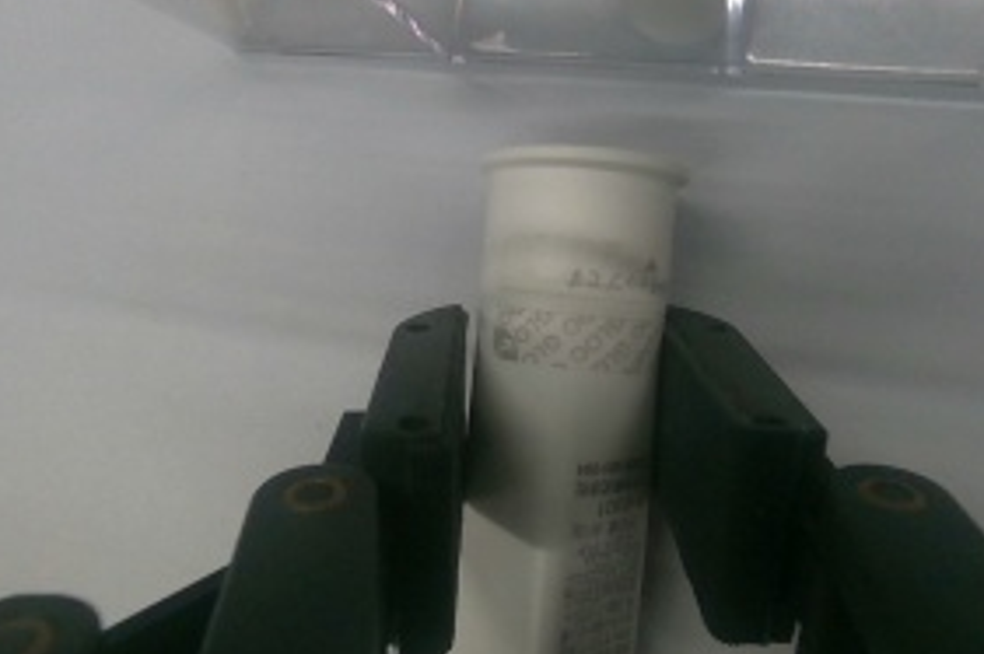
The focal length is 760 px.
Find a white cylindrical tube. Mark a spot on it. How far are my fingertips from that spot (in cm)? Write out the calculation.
Where the fingertips would meet: pixel (540, 365), depth ~ 11.2 cm
White cylindrical tube: pixel (579, 222), depth ~ 7.8 cm
Forward = object depth - fingertip depth = 7.8 - 11.2 = -3.4 cm
Right of the fingertips ~ 0.1 cm
Down from the fingertips ~ -1.7 cm
Straight-line distance = sqrt(forward**2 + right**2 + down**2) = sqrt((-3.4)**2 + 0.1**2 + (-1.7)**2) = 3.8 cm
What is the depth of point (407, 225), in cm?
12.2
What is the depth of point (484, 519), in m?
0.08
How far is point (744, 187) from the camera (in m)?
0.11
